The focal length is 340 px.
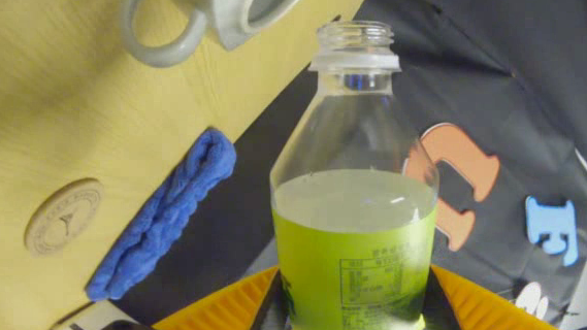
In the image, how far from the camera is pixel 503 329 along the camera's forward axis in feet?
0.249

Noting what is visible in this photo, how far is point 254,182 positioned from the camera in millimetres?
655

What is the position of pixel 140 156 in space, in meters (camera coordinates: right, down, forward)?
(-0.152, -0.005, 0.302)

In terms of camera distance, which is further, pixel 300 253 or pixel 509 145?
pixel 509 145

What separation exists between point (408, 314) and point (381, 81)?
10.0 centimetres

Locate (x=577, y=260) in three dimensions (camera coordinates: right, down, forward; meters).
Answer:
(1.143, 0.519, 0.951)

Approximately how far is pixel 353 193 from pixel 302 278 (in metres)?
0.042

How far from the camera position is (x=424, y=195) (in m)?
0.101

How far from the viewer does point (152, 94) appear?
24.9 centimetres

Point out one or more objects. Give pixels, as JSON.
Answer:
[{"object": "coaster", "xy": [63, 217]}]

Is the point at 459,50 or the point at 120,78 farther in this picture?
the point at 459,50

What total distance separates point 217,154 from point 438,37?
2.602ft

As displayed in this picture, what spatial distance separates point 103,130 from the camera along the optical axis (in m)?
0.211

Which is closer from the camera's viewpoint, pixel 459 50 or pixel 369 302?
pixel 369 302

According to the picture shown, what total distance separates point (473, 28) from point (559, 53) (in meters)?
0.298

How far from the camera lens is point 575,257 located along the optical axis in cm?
94.6

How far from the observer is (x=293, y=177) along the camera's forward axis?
0.362 feet

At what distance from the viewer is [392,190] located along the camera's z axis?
9.9 centimetres
